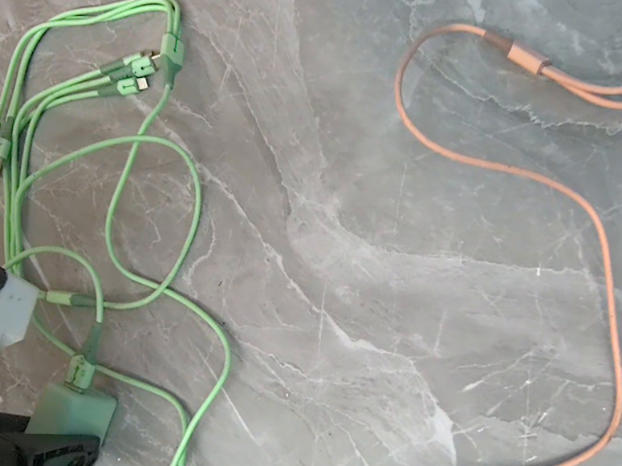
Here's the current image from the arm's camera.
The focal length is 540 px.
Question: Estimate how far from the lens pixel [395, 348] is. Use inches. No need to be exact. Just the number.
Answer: 12

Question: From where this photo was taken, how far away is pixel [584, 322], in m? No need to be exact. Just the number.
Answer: 0.27

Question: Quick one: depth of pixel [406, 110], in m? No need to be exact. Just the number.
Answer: 0.34

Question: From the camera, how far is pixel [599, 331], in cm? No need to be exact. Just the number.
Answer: 27

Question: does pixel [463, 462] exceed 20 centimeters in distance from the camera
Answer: Yes

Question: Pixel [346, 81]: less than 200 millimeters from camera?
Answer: No

